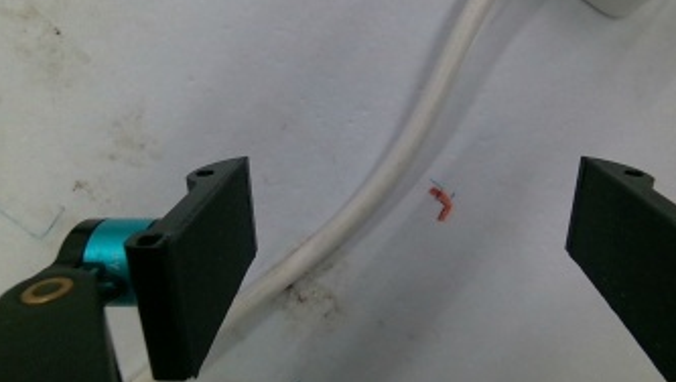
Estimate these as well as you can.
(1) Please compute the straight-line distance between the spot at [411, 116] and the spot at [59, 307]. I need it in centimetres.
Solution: 10.6
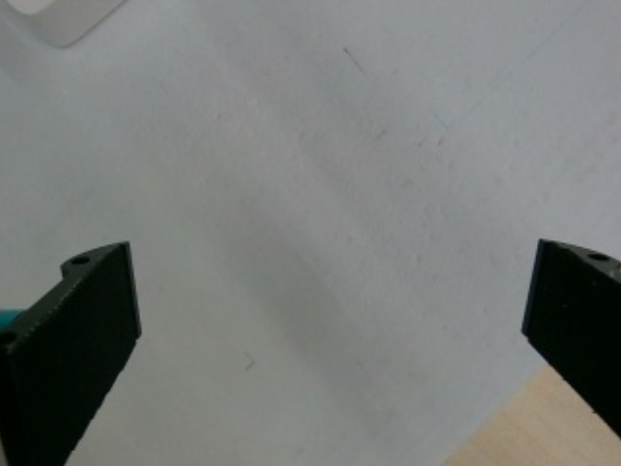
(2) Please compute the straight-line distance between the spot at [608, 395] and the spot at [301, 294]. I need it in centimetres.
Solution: 13.5
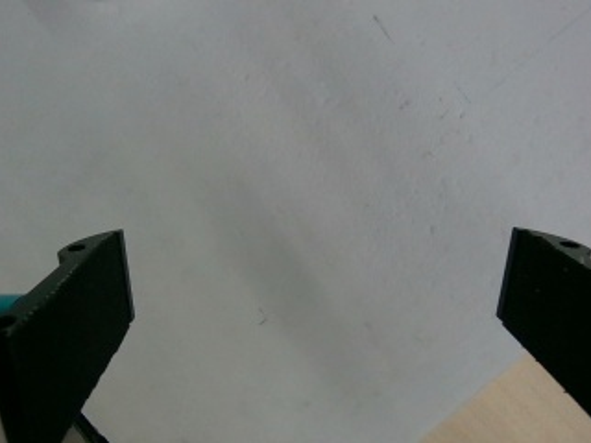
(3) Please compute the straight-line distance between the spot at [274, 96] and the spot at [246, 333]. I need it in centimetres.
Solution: 11.7
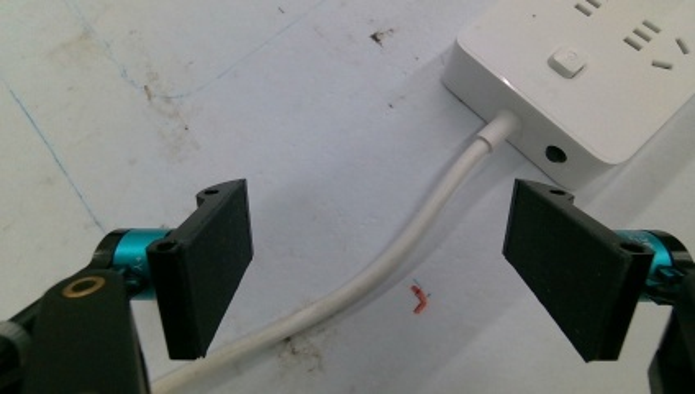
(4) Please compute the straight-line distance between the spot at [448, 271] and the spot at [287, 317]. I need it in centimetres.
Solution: 7.1
